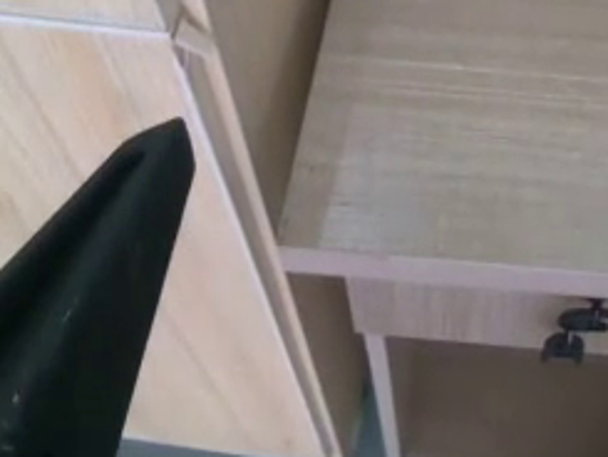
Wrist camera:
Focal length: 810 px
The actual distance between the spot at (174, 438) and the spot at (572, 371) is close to 0.49 m.
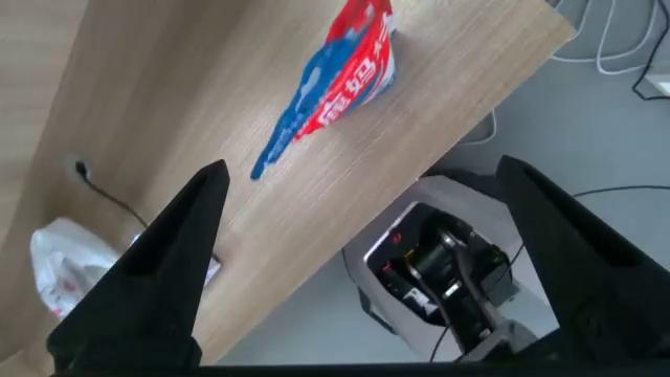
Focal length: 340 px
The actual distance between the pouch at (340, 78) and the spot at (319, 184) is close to 0.20 m.
